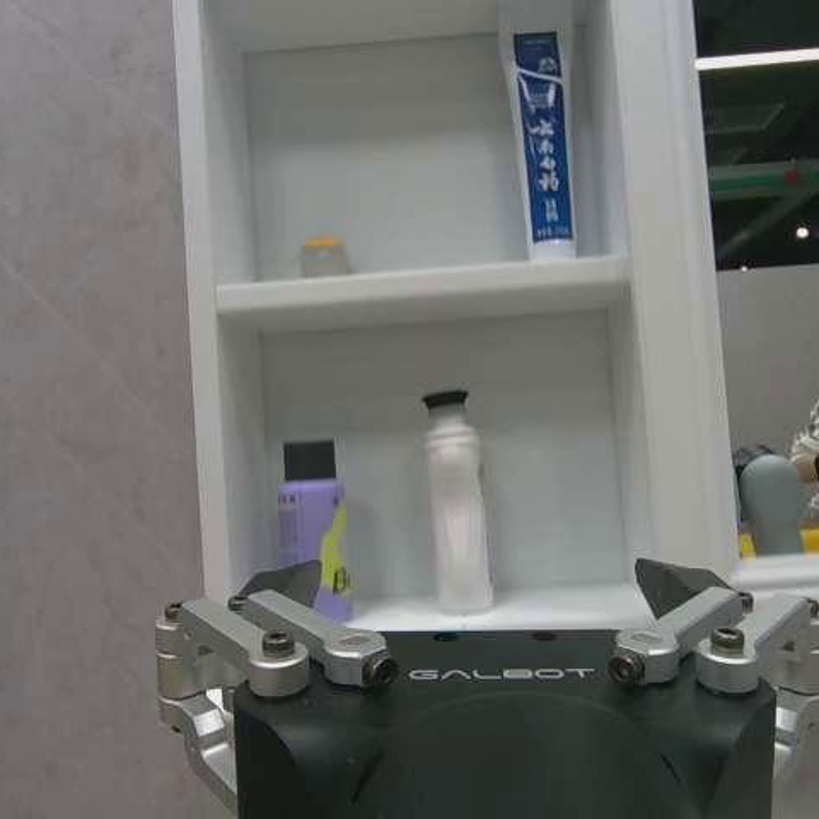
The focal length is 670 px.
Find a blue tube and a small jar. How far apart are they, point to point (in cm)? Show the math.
Blue tube: at (543, 144), depth ~ 46.2 cm
Small jar: at (325, 256), depth ~ 47.1 cm
Difference across the image ~ 17.1 cm
Depth difference = 47.1 - 46.2 = 0.9 cm
Total distance = sqrt(difference across the image**2 + depth difference**2) = sqrt(17.1**2 + 0.9**2) = 17.1 cm
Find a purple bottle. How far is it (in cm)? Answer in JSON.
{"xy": [314, 534], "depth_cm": 43.1}
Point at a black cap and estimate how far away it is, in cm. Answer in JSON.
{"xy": [444, 400], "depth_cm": 45.2}
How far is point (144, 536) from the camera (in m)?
0.522
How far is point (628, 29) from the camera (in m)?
0.402
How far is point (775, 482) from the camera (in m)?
0.409
